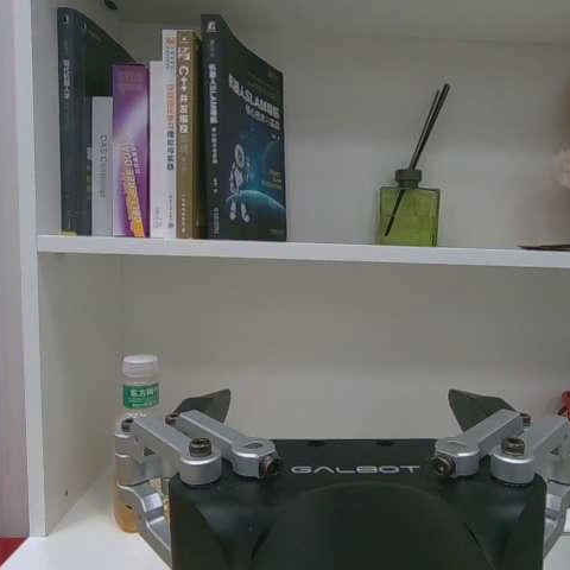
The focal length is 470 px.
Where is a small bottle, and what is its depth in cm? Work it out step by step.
Pixel: (407, 207)
Edges: (378, 206), (439, 208)
Size in the image = sqrt((439 - 378)^2 + (208 - 206)^2) = 61 px
Physical size ≈ 9.2 cm
Depth = focal length * physical size / size in the image = 470 * 9.2 / 61 = 70.9 cm
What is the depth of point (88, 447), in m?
0.636
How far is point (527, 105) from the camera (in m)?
0.731
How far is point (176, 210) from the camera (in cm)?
54.5
